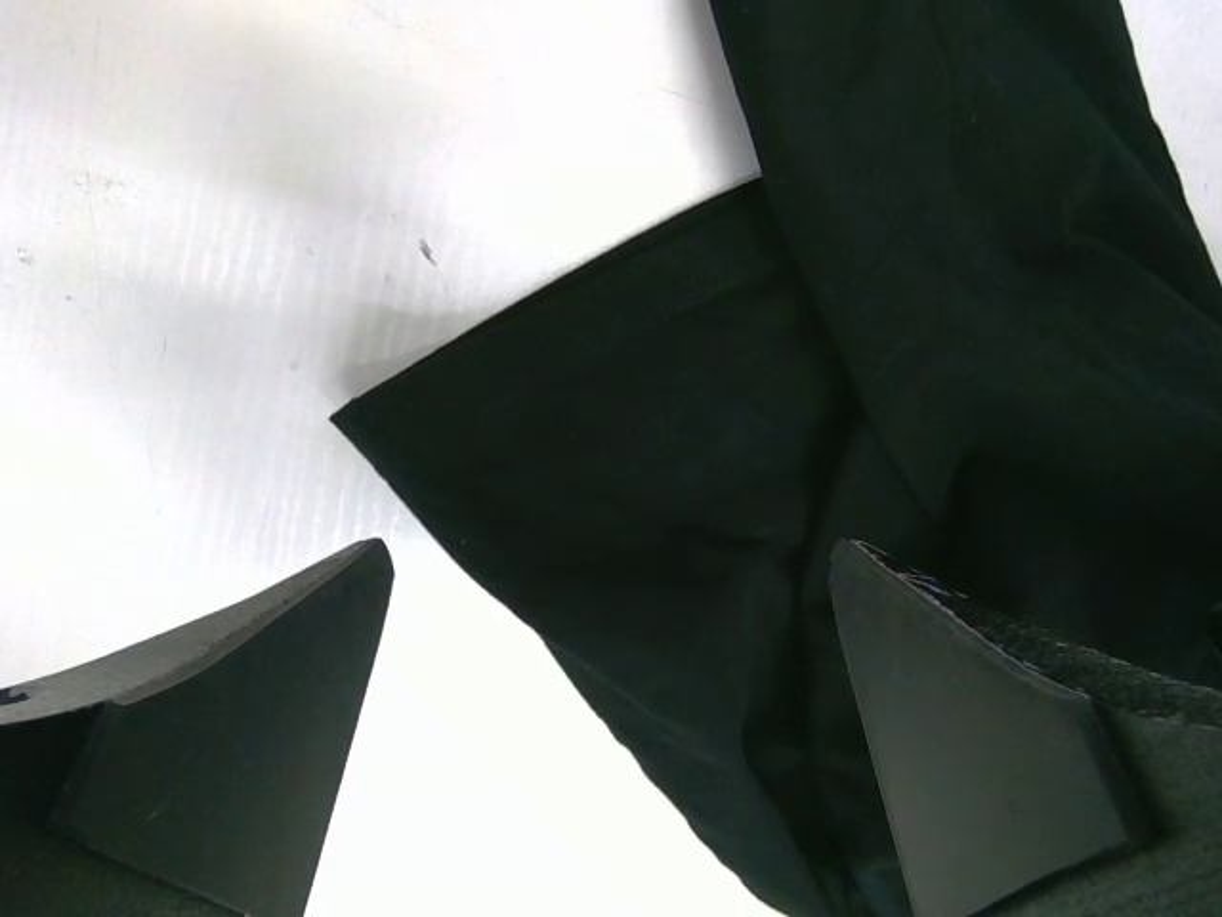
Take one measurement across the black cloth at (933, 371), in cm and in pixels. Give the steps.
True span ≈ 26.3 cm
Edges: (577, 686), (1171, 162)
Apparent span = √((1171 - 577)² + (686 - 162)²) = 792 px
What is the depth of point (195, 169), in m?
0.201
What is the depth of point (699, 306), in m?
0.233
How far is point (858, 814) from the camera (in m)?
0.240
